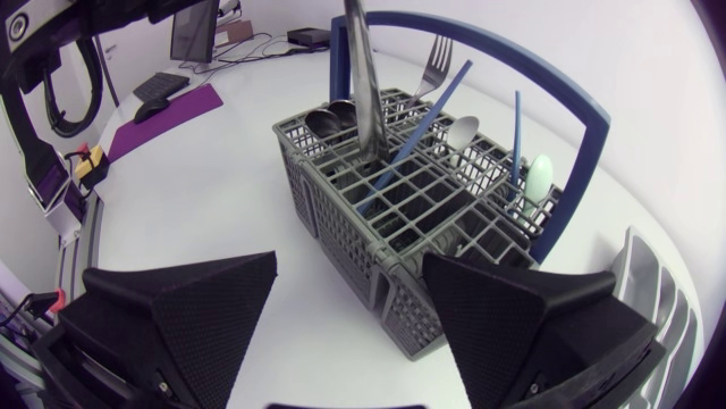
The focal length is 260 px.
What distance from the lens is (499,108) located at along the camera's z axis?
518 millimetres

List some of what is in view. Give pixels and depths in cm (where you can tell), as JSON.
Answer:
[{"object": "fork", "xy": [437, 57], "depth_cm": 20.7}, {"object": "blue hoop handle", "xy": [573, 108]}, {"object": "grey cutlery basket", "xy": [396, 216]}, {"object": "blue stick", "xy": [420, 130], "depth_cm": 16.1}]

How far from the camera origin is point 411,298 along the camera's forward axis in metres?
0.129

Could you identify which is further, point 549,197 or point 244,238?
point 244,238

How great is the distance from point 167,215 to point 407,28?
0.790 metres

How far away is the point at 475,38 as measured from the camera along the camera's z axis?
0.097 meters

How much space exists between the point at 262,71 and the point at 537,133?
2.555 feet

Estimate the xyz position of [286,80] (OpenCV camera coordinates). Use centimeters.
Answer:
(-17.9, -30.1, 63.6)

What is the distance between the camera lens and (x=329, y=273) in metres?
0.246

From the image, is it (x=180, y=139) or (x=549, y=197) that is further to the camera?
(x=180, y=139)

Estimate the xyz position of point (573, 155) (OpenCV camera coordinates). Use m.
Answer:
(0.470, -0.078, 0.396)

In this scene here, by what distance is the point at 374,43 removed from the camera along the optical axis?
32.42 inches

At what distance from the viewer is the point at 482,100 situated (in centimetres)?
54.2

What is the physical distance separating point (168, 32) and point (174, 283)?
2.190 metres

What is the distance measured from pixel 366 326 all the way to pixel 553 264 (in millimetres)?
234

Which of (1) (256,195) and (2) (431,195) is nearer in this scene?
(2) (431,195)

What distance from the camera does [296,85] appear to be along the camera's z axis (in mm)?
595

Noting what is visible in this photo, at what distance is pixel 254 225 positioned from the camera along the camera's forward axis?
29.0cm
